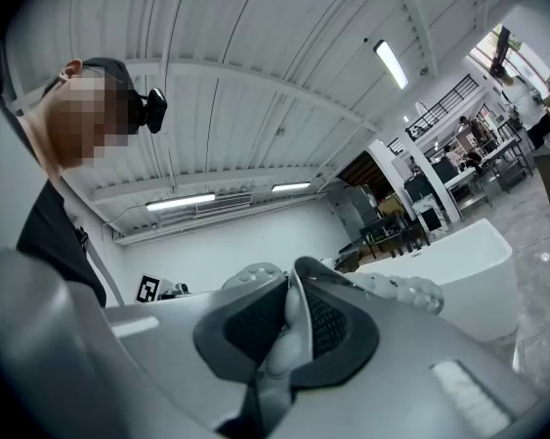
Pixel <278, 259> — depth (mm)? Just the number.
3753
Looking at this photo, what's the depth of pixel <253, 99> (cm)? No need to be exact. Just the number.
148
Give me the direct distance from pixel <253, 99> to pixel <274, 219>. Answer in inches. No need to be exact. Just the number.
121
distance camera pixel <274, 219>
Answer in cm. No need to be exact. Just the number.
418
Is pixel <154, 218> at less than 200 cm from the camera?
nope
